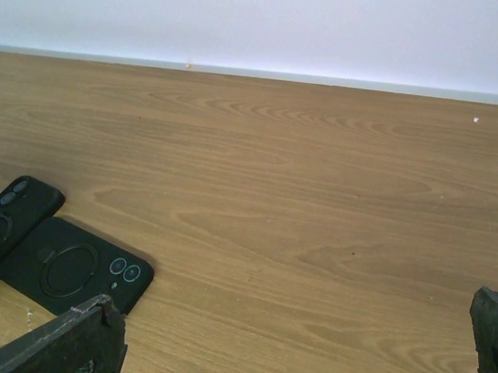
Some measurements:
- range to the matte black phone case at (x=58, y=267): 0.346m
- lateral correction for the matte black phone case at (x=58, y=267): left
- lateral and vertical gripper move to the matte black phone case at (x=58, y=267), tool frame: 0.225m to the left and 0.148m down
